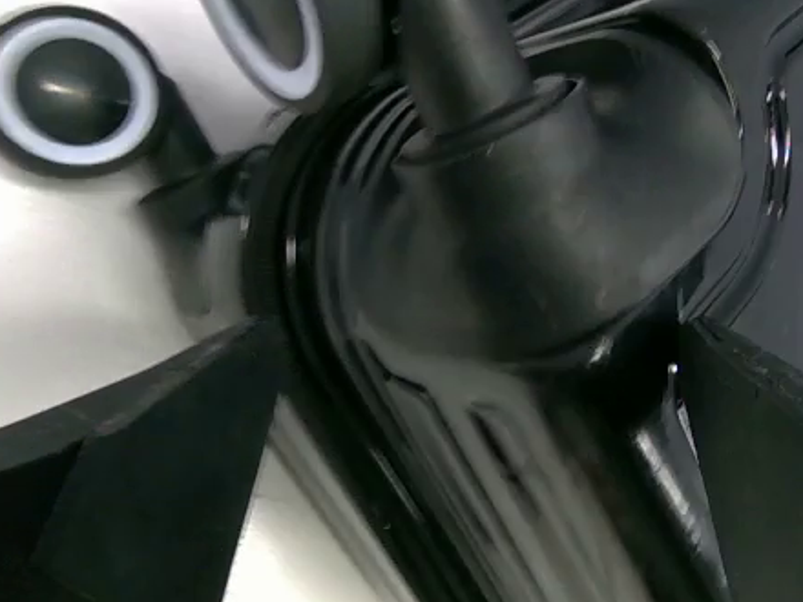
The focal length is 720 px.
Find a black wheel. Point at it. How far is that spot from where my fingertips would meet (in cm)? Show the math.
Where the fingertips would meet: at (472, 316), depth ≈ 14.9 cm
Black wheel: at (64, 103), depth ≈ 24.1 cm
Forward = object depth − fingertip depth = 24.1 − 14.9 = 9.2 cm
Right of the fingertips ≈ -14.2 cm
Down from the fingertips ≈ -6.2 cm
Total distance = √(forward² + right² + down²) = √(9.2² + (-14.2)² + (-6.2)²) = 18.0 cm
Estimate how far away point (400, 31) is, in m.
0.133
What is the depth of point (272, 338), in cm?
14.1
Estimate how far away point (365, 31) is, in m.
0.131
